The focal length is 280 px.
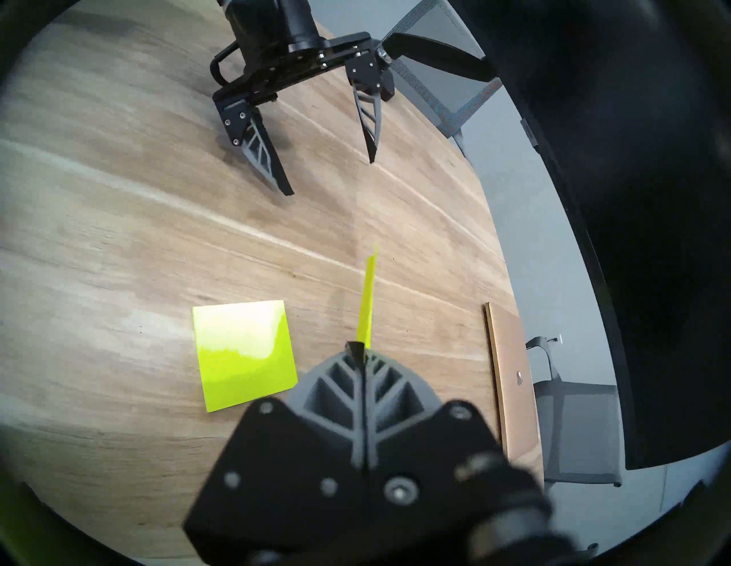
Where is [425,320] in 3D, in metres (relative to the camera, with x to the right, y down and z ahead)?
(0.094, 0.064, 0.400)

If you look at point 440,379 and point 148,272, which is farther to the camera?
point 440,379

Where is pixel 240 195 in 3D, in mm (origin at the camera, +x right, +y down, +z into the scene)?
(-114, -77, 255)

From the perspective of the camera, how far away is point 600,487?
141.6 centimetres

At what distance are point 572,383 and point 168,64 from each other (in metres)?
1.557

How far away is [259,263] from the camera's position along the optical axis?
248mm

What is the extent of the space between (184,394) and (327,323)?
0.141 metres

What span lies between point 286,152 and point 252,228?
0.115 m

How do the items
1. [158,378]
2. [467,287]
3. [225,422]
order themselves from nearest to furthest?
[158,378] → [225,422] → [467,287]

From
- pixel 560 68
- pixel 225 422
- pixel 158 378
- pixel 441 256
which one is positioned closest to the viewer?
pixel 158 378

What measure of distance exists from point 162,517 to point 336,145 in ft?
1.413

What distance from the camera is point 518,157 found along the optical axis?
95.99 inches

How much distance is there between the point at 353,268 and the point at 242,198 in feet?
0.466

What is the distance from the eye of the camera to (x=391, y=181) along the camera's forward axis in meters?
0.454

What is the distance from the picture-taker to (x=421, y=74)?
3.126ft

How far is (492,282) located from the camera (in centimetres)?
63.2

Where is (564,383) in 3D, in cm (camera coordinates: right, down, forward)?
(89.2, 47.2, 109.4)

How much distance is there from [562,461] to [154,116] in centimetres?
140.4

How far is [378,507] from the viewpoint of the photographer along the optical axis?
0.146 feet

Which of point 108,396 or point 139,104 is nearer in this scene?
point 108,396

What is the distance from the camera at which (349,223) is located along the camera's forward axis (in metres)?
0.348

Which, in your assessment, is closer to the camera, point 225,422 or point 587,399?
point 225,422

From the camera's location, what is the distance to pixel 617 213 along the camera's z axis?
9.60 inches
